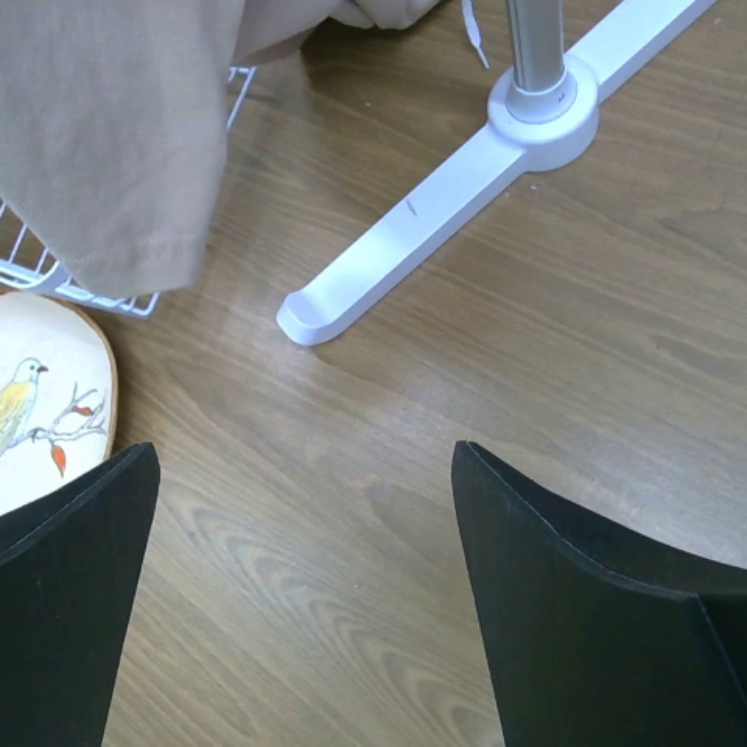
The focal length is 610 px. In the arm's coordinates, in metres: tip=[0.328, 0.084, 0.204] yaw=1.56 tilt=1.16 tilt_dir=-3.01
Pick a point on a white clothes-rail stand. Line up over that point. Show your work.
White clothes-rail stand: at (478, 171)
Going straight down, the gripper lands at: (430, 503)
Offset right in the picture ≈ 0.040 m
Offset up in the picture ≈ 0.175 m
Picture right, in the arm's axes = (cos(yaw), sin(yaw)) = (cos(1.56), sin(1.56)) = (0.011, 1.000)
Picture up, in the arm's axes = (-sin(yaw), cos(yaw)) = (-1.000, 0.011)
Move = offset right · picture right + offset up · picture up = 0.040 · (0.011, 1.000) + 0.175 · (-1.000, 0.011) = (-0.175, 0.042) m
New position = tip + move = (0.328, 0.084) + (-0.175, 0.042) = (0.153, 0.126) m
Length of the move = √((-0.175)² + 0.042²) = 0.180 m
Lined up before the move (within 0.02 m)? 0.180 ≥ 0.02, so no
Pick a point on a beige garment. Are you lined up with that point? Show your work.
Beige garment: at (89, 125)
Going straight down, the gripper lands at: (430, 503)
Offset right in the picture ≈ -0.079 m
Offset up in the picture ≈ 0.118 m
Picture right, in the arm's axes = (cos(yaw), sin(yaw)) = (cos(1.56), sin(1.56)) = (0.011, 1.000)
Picture up, in the arm's axes = (-sin(yaw), cos(yaw)) = (-1.000, 0.011)
Move = offset right · picture right + offset up · picture up = -0.079 · (0.011, 1.000) + 0.118 · (-1.000, 0.011) = (-0.119, -0.078) m
New position = tip + move = (0.328, 0.084) + (-0.119, -0.078) = (0.209, 0.006) m
Length of the move = √((-0.119)² + (-0.078)²) = 0.142 m
Lined up (within 0.02 m)? 0.142 ≥ 0.02, so no
